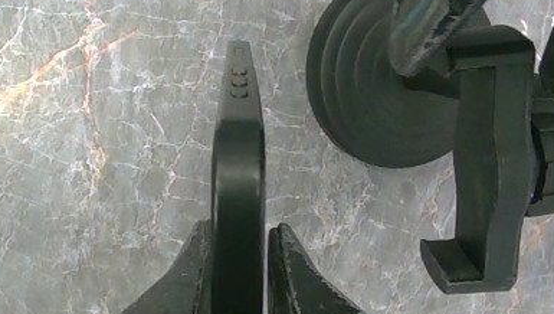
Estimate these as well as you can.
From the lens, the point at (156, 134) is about 13.1 inches away.
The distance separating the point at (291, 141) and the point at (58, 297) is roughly 6.1 inches.
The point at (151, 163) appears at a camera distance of 13.2 inches.
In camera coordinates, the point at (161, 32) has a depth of 12.6 inches.
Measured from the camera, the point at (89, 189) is 12.9 inches away.
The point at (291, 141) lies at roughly 13.9 inches from the camera.
